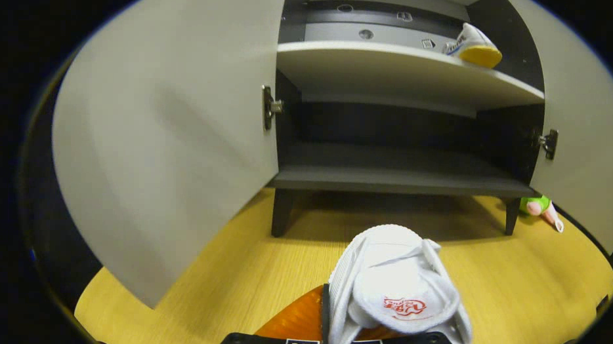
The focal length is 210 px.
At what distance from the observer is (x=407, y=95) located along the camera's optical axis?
1.331 feet

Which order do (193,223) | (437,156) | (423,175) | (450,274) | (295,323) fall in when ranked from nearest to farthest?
(295,323)
(193,223)
(450,274)
(423,175)
(437,156)

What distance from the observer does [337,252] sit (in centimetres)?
28.4

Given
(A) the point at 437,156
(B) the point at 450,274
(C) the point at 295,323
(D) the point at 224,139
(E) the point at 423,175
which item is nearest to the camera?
(C) the point at 295,323

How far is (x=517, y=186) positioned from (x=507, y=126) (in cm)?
16.2

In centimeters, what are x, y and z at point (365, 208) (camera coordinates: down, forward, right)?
(8.3, 39.9, 11.8)

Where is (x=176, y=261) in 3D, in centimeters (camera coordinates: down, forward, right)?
(6.5, 11.3, -9.4)

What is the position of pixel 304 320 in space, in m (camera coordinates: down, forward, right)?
(0.087, 0.084, -0.005)

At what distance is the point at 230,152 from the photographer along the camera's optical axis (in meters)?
0.181

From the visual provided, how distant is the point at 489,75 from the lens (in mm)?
175

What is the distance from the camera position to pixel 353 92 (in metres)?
0.448

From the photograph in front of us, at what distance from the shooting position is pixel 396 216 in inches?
14.13

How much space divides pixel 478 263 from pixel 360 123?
0.416 metres

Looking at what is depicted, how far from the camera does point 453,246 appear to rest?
0.253m

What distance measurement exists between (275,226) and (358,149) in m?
0.238

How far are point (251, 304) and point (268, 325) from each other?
0.516 feet

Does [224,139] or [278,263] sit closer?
[224,139]

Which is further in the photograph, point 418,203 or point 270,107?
point 418,203

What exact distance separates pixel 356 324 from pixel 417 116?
0.503 meters

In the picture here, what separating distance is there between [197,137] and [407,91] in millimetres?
404

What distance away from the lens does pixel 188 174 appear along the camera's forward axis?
5.22 inches

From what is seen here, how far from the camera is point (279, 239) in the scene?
0.324 m

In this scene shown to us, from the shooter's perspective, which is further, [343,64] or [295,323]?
[343,64]
